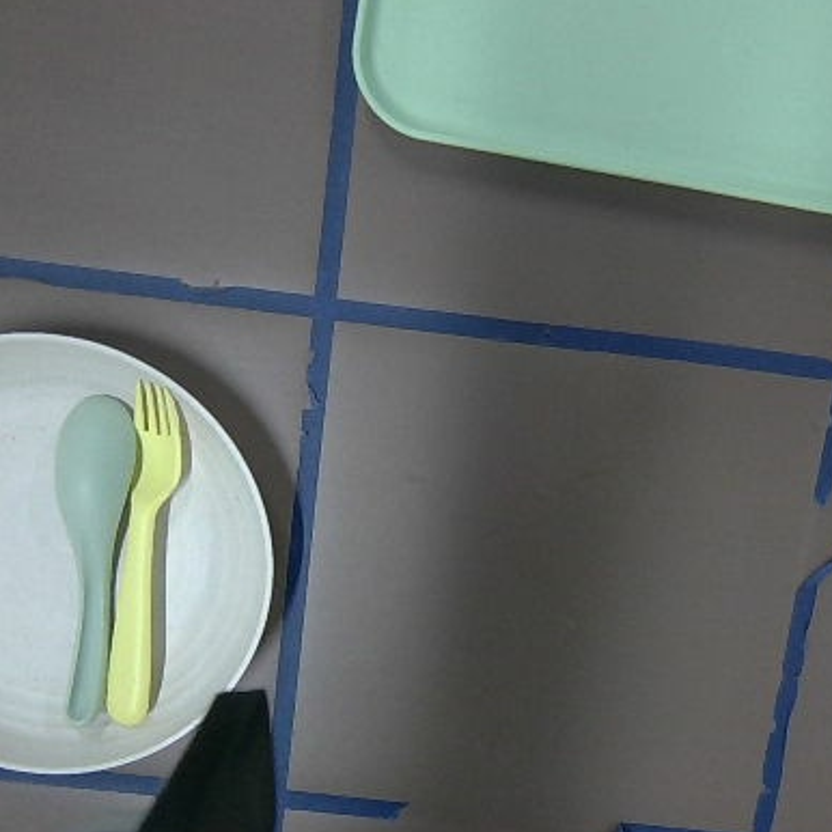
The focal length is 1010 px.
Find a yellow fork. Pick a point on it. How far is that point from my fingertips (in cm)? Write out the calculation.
Where the fingertips would meet: pixel (570, 715), depth ≈ 15.9 cm
Yellow fork: pixel (158, 419), depth ≈ 44.0 cm
Ahead = object depth - fingertip depth = 44.0 - 15.9 = 28.1 cm
Right of the fingertips ≈ -16.0 cm
Down from the fingertips ≈ -6.1 cm
Straight-line distance = √(ahead² + right² + down²) = √(28.1² + (-16.0)² + (-6.1)²) = 32.9 cm
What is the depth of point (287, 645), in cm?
47.7
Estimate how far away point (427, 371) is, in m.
0.45
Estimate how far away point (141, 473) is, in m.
0.45
